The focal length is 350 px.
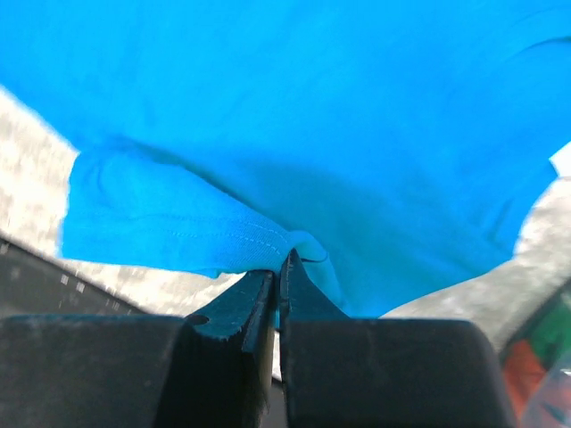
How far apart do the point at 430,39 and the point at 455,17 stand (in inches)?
0.74

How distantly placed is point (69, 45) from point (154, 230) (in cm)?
11.3

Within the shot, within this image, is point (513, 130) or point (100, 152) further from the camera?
point (513, 130)

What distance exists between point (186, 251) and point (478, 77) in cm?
20.8

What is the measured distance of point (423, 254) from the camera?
254mm

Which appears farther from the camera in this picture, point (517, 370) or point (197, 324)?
point (517, 370)

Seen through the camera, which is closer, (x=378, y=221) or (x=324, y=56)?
(x=324, y=56)

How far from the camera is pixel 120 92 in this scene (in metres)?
0.202

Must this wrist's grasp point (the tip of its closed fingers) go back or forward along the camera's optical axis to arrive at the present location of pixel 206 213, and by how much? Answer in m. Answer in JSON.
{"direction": "forward", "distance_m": 0.038}

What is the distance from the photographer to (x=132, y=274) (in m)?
0.239

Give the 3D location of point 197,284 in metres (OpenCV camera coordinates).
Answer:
(-0.067, 0.051, 0.246)

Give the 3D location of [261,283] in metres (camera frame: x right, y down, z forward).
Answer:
(-0.009, 0.020, 0.100)

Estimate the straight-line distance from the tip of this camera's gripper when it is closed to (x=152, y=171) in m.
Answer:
0.100

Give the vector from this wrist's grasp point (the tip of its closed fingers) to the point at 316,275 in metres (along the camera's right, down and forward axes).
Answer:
(0.021, 0.023, 0.079)

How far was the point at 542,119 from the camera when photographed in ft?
0.758

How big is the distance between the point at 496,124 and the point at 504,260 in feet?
0.333

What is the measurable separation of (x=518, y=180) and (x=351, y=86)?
0.137 m

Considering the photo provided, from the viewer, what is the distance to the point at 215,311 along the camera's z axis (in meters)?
0.080

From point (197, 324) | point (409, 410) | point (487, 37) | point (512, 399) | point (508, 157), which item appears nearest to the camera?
point (409, 410)

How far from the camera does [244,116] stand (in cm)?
21.4

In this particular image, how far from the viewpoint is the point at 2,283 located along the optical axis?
231 mm

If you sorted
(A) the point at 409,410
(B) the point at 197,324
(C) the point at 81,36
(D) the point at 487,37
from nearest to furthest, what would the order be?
(A) the point at 409,410 < (B) the point at 197,324 < (C) the point at 81,36 < (D) the point at 487,37

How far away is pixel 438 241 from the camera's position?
0.252 m

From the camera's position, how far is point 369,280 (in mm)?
257

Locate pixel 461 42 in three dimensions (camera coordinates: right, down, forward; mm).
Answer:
(103, -104, 211)

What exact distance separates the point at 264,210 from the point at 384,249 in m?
0.090

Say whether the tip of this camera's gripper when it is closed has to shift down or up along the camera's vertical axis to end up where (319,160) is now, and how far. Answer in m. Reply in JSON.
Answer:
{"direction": "up", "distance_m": 0.052}
